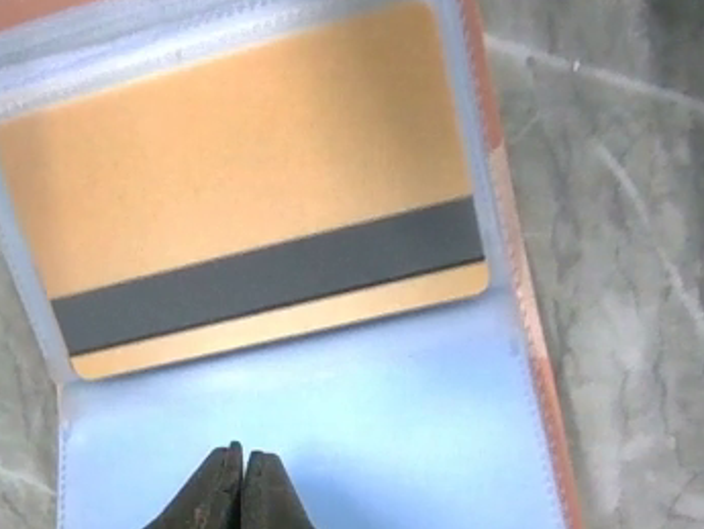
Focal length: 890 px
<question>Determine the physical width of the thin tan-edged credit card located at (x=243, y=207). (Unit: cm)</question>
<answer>5.4</answer>
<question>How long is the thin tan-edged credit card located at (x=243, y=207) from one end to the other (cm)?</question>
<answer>8.6</answer>
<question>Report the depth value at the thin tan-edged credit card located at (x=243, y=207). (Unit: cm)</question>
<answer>16.8</answer>
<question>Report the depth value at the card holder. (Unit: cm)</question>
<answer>16.3</answer>
